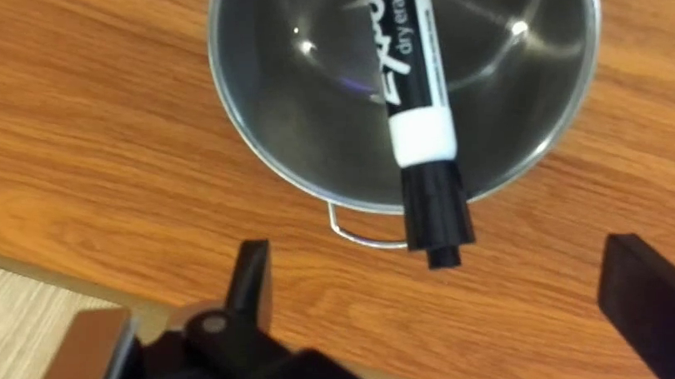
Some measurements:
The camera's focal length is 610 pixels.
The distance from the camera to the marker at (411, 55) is 15.4 cm.
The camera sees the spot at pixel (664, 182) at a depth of 24.3 cm.
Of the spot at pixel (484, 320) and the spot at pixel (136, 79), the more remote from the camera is the spot at pixel (484, 320).
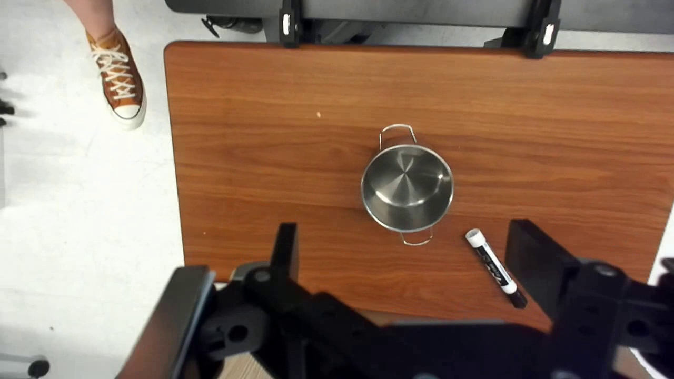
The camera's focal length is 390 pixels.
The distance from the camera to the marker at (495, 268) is 47.6 cm.
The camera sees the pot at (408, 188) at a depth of 46.8 cm.
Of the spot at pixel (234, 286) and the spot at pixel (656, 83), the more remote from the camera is the spot at pixel (656, 83).
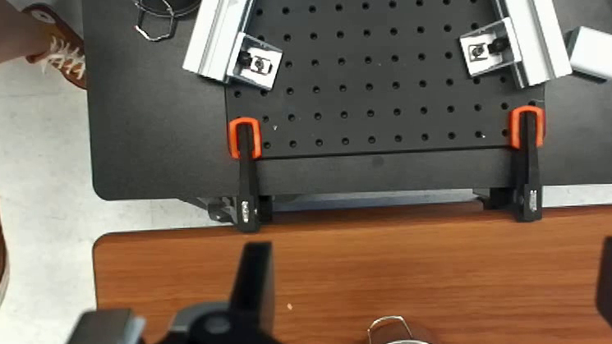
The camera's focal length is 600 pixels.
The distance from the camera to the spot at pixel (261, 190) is 60.4 cm.
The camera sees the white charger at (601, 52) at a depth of 55.4 cm.
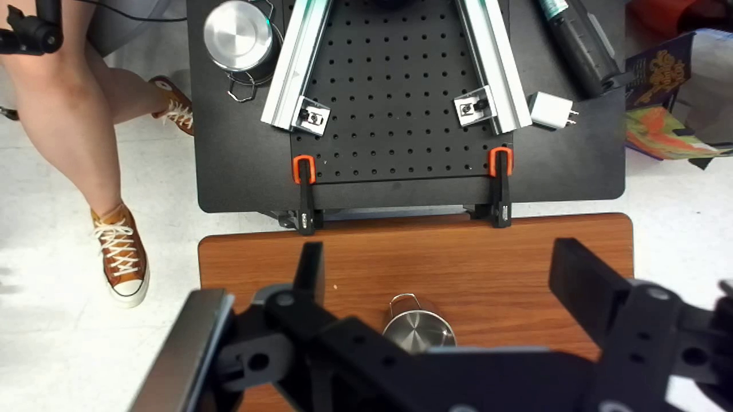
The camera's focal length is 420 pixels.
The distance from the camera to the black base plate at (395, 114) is 58.0 cm.
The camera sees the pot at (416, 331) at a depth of 57.3 cm.
